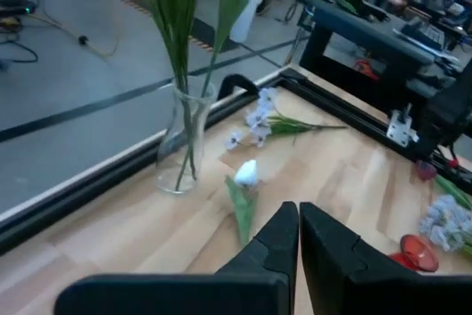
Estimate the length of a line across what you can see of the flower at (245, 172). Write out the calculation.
Real size ≈ 3.5 cm
Edge pixels: (245, 162), (245, 186)
Size in the image = 186 - 162 = 24 px
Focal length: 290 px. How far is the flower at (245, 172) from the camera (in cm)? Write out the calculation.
Distance = focal length × real size / size in the image = 290 × 3.5 / 24 = 42.3 cm
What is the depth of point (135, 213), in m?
0.331
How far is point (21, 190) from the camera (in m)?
1.193
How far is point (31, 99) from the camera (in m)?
1.580
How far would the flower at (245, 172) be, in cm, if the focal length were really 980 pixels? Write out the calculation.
Distance = focal length × real size / size in the image = 980 × 3.5 / 24 = 142.9 cm
